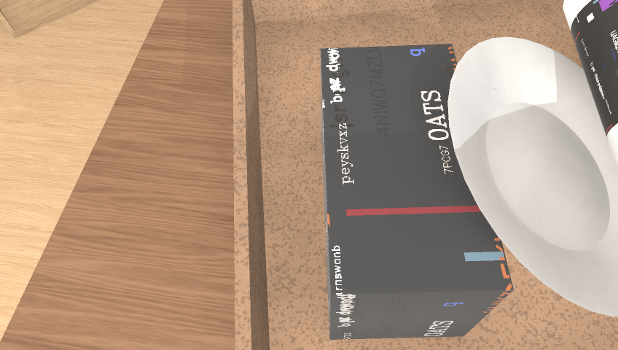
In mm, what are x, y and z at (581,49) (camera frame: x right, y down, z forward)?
(140, -64, 241)

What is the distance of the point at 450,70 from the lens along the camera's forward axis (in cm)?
23.3

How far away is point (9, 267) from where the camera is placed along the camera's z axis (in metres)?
1.09

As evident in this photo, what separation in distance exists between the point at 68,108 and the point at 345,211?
1361 mm

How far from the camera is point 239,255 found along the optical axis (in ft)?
0.63

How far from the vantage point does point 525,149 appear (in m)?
0.23

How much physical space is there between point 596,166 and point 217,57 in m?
0.26

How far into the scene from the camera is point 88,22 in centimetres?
153.1

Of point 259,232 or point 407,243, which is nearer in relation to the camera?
point 407,243

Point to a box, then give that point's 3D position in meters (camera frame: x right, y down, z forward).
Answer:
(400,200), at (0.038, 0.011, 0.196)

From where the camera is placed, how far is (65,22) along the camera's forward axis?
153.6 centimetres

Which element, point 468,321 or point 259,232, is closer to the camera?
point 468,321

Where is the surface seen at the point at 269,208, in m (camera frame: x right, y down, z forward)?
(-0.024, 0.020, 0.283)

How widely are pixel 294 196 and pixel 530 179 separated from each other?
132mm

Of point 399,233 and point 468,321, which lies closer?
point 399,233

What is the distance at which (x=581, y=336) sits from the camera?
23.9 centimetres

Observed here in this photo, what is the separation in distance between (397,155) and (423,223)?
1.34 inches

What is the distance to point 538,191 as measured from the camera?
0.22 metres
